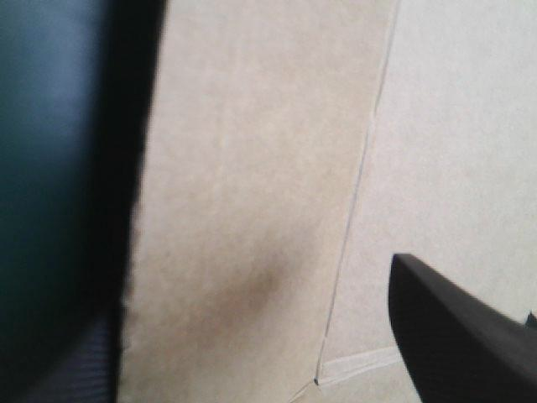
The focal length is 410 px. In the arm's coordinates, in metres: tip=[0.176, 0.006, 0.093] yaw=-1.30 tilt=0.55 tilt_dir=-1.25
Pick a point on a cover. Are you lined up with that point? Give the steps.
Cover: pixel (42, 127)
Going straight down, the gripper lands at: (234, 257)
Offset right in the picture ≈ -0.047 m
Offset up in the picture ≈ 0.050 m
Picture right, in the arm's axes = (cos(yaw), sin(yaw)) = (cos(-1.30), sin(-1.30)) = (0.267, -0.964)
Picture up, in the arm's axes = (-sin(yaw), cos(yaw)) = (0.964, 0.267)
Move = offset right · picture right + offset up · picture up = -0.047 · (0.267, -0.964) + 0.050 · (0.964, 0.267) = (0.036, 0.059) m
Target = tip + move = (0.176, 0.006) + (0.036, 0.059) = (0.212, 0.065) m
Length of the move = √(0.036² + 0.059²) = 0.069 m
Lined up (within 0.02 m)? 0.069 ≥ 0.02, so no
